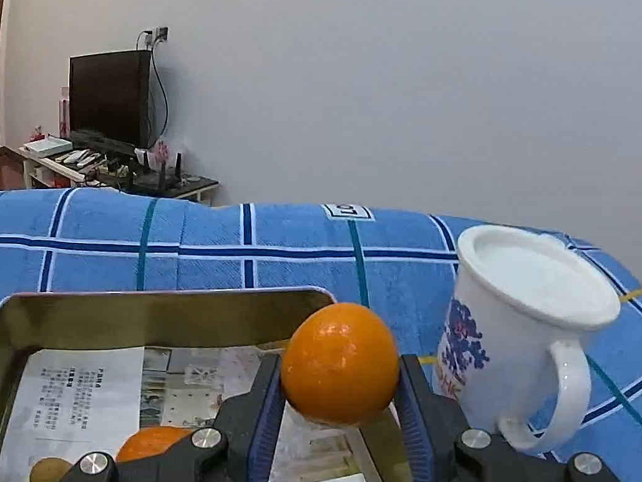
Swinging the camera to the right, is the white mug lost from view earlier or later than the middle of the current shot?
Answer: Later.
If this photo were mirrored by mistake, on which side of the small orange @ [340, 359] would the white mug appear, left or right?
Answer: Left.
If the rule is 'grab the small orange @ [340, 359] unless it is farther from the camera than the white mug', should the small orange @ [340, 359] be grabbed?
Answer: Yes.
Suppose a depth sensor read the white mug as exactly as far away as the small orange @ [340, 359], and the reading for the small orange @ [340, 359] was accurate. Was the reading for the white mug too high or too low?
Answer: Too low.
